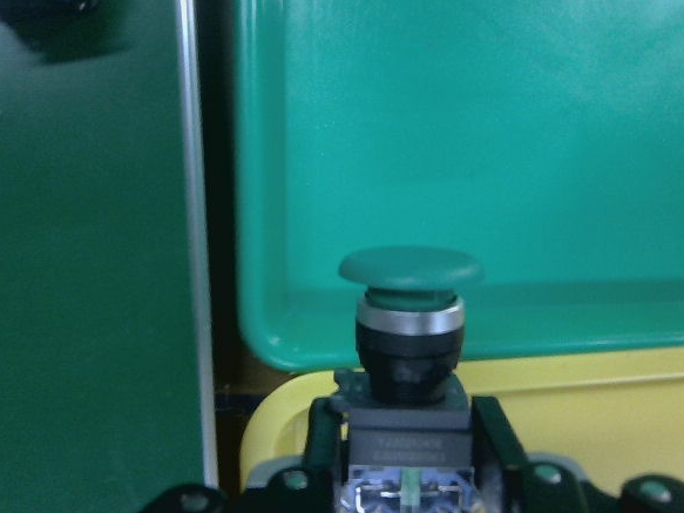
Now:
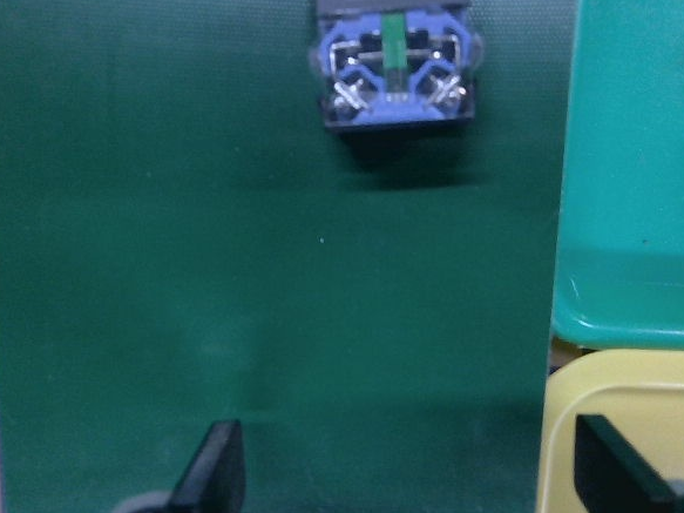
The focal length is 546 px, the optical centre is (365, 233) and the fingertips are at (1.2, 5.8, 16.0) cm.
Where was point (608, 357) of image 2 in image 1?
[310, 379]
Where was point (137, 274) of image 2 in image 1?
out of view
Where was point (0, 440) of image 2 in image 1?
out of view
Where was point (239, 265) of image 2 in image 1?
out of view
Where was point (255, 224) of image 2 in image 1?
out of view
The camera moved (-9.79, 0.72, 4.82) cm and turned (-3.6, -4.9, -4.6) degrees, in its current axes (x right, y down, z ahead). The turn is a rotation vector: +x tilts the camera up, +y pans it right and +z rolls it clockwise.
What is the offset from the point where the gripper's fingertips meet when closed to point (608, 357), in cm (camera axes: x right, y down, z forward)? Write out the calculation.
Same point in image 1: (310, 379)
Lens distortion: small
Corrected for the turn = (310, 379) rotated by (3.6, 4.9, 4.6) degrees = (347, 339)
Disparity in x = 347 - 608 = -261 px
Pixels from centre = 347 - 365 = -18 px
Depth = (focal length * move right - pixels from centre * move ahead) / disparity = (546 * (-9.79) - (-18) * 4.82) / (-261) = (-5345.34 - (-86.76)) / (-261) = -5258.58 / (-261) = 20.1 cm
Right of the camera = (x - centre x) * depth / focal length = (608 - 365) * 20.1 / 546 = 8.9 cm
Down from the camera = (y - centre y) * depth / focal length = (357 - 233) * 20.1 / 546 = 4.6 cm
Offset = (right, down, depth) - fingertips = (8.9, 4.6, 20.1) - (1.2, 5.8, 16.0) = (7.7, -1.2, 4.1) cm
Between the fingers? no
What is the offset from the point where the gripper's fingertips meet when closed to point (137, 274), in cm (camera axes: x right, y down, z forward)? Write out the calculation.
Same point in image 1: out of view, so can't triangulate
Estimated depth ~ 14.1 cm
Right of the camera = (x - centre x) * depth / focal length = (137 - 365) * 14.1 / 546 = -5.9 cm
Down from the camera = (y - centre y) * depth / focal length = (274 - 233) * 14.1 / 546 = 1.1 cm
Offset = (right, down, depth) - fingertips = (-5.9, 1.1, 14.1) - (1.2, 5.8, 16.0) = (-7.1, -4.7, -1.9) cm
Between the fingers? no
